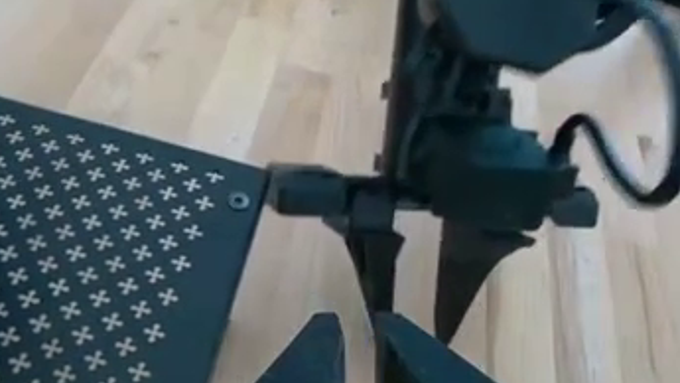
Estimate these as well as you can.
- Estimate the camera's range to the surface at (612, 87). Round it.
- 64 centimeters or so.
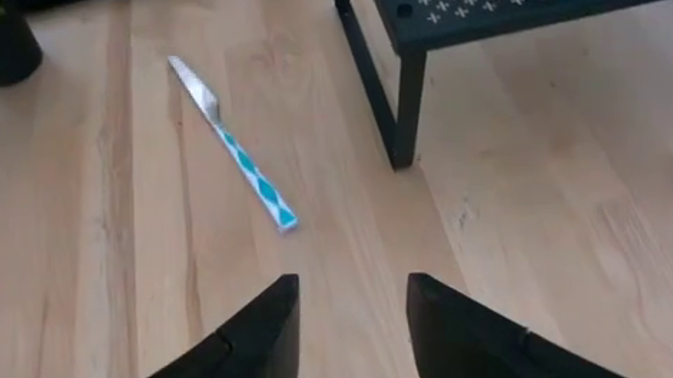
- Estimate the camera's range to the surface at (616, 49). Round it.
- 43 centimeters or so.
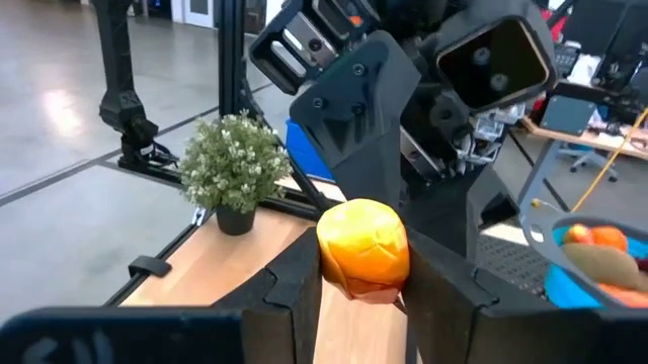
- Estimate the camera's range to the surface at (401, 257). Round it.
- 9 centimeters or so.
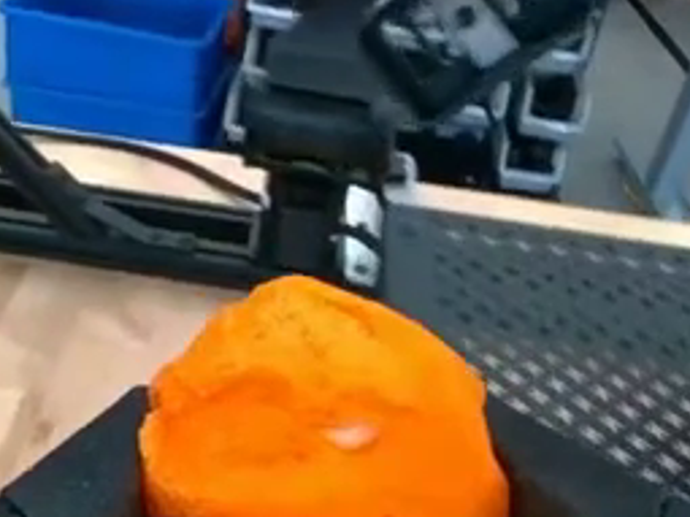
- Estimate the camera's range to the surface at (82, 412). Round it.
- 46 centimeters or so.
